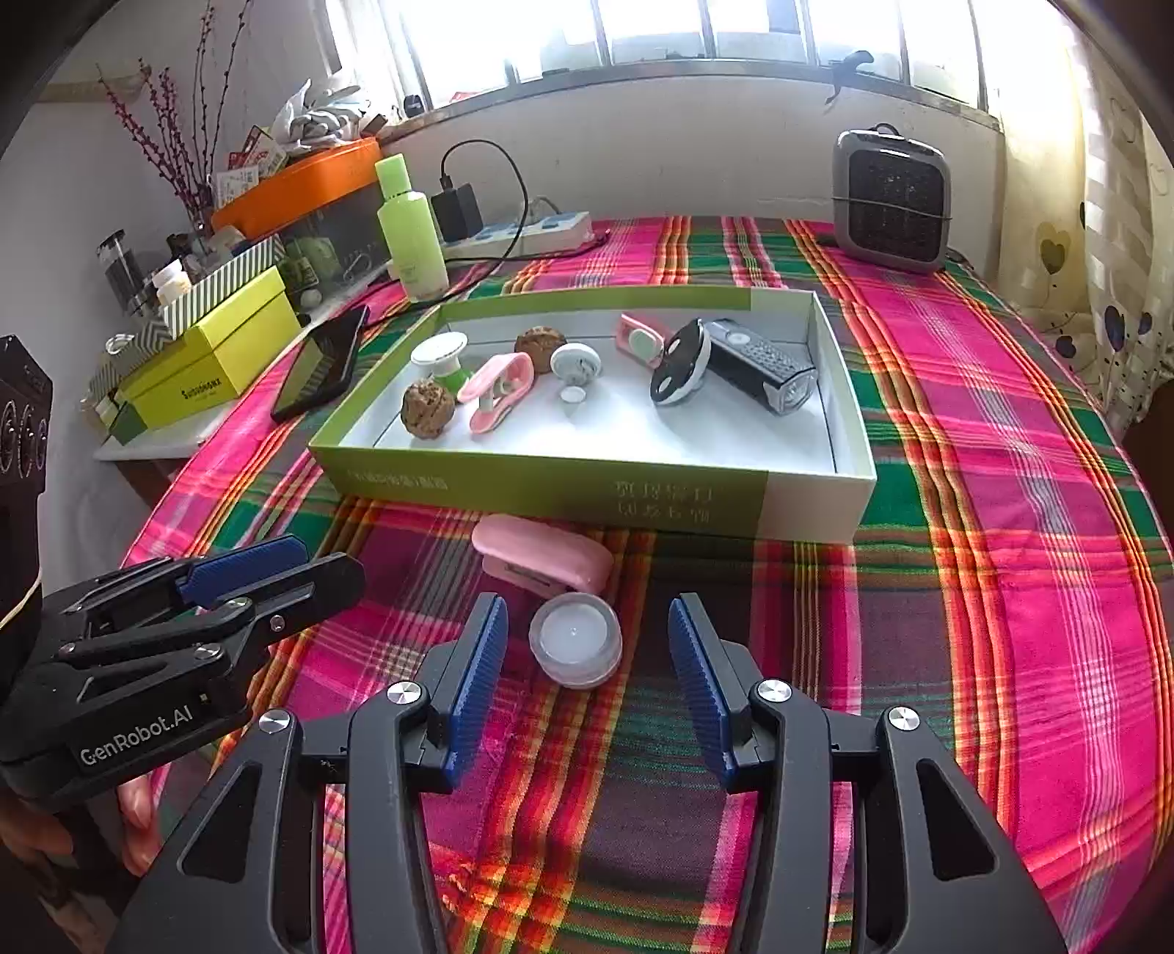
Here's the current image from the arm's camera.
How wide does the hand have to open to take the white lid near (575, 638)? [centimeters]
2.7 cm
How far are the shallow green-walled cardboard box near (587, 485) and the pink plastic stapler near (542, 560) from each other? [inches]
1.2 in
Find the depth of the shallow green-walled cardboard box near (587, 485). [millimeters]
157 mm
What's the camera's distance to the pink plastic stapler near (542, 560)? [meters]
0.143 m
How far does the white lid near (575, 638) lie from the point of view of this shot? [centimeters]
12.6 cm
